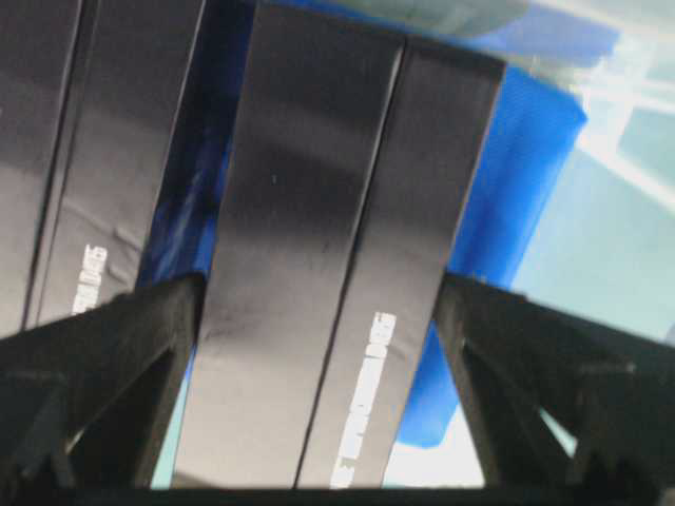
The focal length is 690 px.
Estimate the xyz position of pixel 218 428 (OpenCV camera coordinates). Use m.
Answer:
(-0.025, 0.036, 0.148)

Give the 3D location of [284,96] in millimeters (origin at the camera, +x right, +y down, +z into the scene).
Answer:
(-9, -30, 126)

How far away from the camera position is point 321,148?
5.06 inches

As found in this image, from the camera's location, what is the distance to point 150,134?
0.487 feet

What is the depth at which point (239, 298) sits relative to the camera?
0.138 m

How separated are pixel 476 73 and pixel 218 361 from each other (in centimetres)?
7.6

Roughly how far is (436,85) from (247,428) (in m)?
0.081

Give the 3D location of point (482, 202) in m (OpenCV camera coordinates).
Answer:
(0.045, -0.018, 0.204)

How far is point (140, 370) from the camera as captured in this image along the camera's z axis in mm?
111

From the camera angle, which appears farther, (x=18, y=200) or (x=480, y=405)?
(x=18, y=200)

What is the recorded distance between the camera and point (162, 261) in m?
0.185

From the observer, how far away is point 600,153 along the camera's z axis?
0.199 m

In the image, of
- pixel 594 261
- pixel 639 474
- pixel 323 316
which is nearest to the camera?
pixel 639 474

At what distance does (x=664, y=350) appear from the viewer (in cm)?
9.8

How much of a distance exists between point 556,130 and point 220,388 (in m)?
0.122

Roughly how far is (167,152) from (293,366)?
5.5 centimetres

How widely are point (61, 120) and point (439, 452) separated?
7.28 inches

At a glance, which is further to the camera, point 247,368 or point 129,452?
point 247,368

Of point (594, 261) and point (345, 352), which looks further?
point (594, 261)

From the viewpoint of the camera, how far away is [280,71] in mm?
124

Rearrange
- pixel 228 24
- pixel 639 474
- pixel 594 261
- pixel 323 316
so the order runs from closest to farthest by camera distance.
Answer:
pixel 639 474 → pixel 323 316 → pixel 228 24 → pixel 594 261

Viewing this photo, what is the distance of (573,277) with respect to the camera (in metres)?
0.207

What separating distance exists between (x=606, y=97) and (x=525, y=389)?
0.120 meters
